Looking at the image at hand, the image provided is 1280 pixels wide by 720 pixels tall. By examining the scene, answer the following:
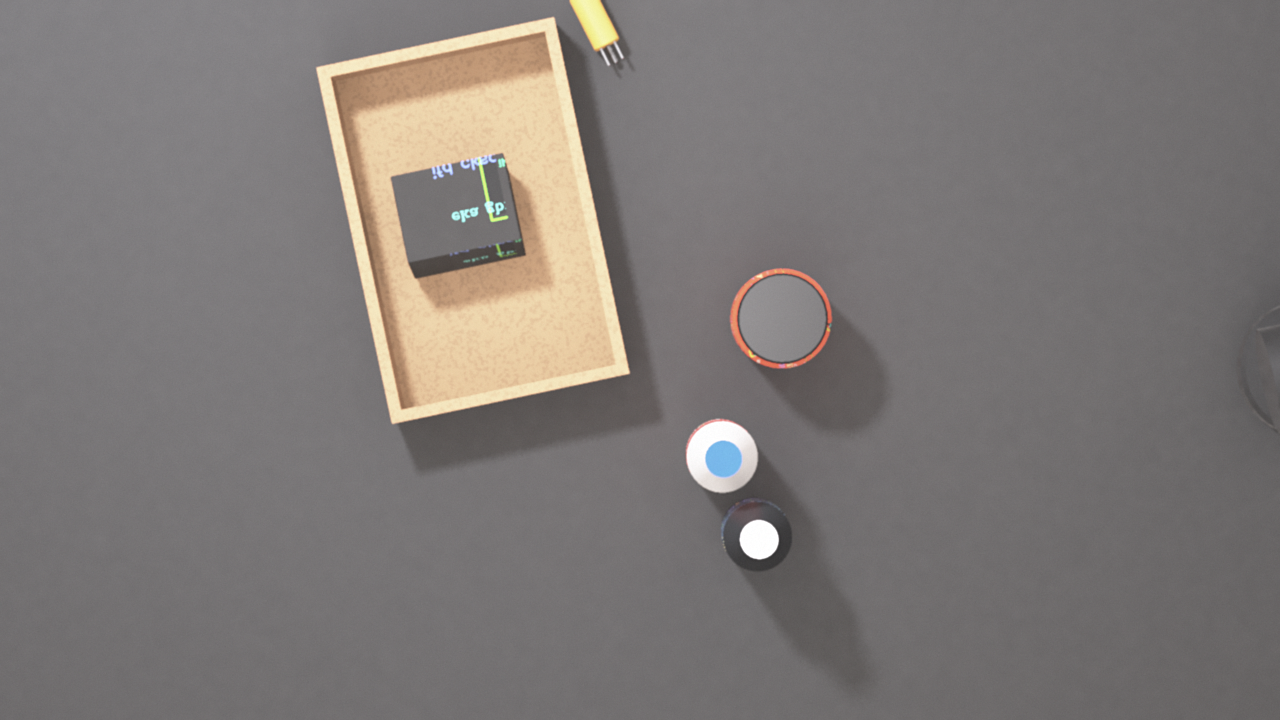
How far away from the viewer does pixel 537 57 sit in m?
4.083

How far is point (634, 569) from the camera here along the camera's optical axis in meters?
4.088

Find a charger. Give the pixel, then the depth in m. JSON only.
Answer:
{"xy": [597, 26], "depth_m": 4.050}

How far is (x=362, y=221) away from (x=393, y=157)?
77 mm

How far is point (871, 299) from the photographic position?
13.409 ft

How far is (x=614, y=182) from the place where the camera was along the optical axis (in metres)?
4.086

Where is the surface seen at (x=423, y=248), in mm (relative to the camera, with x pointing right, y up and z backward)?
(-178, 92, -4004)

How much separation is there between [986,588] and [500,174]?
0.538 m

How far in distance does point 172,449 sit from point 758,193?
0.537m

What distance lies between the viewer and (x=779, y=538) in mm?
3943

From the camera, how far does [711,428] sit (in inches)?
155.96

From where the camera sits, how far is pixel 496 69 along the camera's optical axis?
13.395 ft

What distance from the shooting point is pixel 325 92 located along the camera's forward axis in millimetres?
4011

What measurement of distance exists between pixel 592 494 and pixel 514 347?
140mm

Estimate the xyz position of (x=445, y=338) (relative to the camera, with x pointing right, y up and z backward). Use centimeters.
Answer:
(-16.3, 1.8, -408.4)

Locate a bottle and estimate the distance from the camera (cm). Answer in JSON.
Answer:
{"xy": [721, 456], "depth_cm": 391.7}
